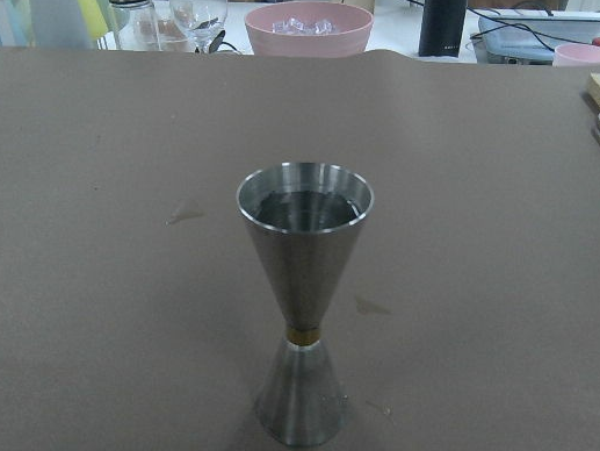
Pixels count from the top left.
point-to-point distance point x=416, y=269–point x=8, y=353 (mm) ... 232
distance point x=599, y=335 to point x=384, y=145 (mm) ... 235
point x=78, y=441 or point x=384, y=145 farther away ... point x=384, y=145
